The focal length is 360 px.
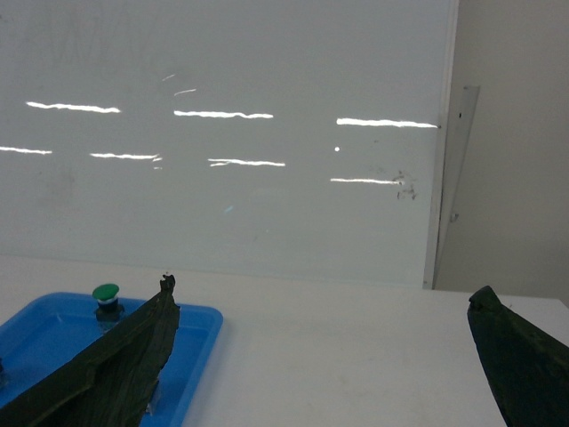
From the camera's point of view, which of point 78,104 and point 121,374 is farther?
point 78,104

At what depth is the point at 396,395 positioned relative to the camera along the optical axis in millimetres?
490

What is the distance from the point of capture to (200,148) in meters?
0.745

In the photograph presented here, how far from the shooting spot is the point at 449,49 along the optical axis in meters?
0.676

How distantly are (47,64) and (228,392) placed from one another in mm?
766

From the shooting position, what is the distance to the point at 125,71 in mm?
740

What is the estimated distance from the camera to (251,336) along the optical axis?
58.0 centimetres

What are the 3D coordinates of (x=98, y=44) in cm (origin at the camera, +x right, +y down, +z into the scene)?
(-40.3, -37.1, 73.8)

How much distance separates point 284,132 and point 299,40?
0.599ft

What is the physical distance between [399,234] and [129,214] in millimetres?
583

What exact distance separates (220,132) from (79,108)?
316 millimetres

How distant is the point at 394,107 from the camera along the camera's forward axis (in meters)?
0.701

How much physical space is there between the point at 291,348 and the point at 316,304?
122 mm

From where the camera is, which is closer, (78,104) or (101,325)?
(101,325)

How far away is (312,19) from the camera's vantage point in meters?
0.692

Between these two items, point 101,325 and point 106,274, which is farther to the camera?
point 106,274

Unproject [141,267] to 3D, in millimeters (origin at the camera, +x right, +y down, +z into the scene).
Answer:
(-320, 98, 762)

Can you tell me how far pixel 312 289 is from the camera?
707mm

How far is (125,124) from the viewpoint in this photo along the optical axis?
75.4 centimetres

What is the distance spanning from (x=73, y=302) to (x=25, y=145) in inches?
16.40

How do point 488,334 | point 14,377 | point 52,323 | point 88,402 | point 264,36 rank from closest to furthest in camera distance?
point 88,402 → point 488,334 → point 14,377 → point 52,323 → point 264,36

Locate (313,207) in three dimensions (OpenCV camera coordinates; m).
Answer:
(0.047, -0.029, 0.740)

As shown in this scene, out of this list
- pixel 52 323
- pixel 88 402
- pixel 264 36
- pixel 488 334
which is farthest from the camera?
pixel 264 36
